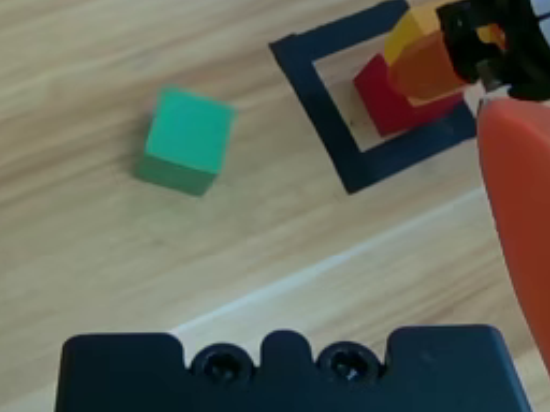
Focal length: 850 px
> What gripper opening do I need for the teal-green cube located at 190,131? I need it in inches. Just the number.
1.6
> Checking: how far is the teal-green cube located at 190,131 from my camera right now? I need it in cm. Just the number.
44.1
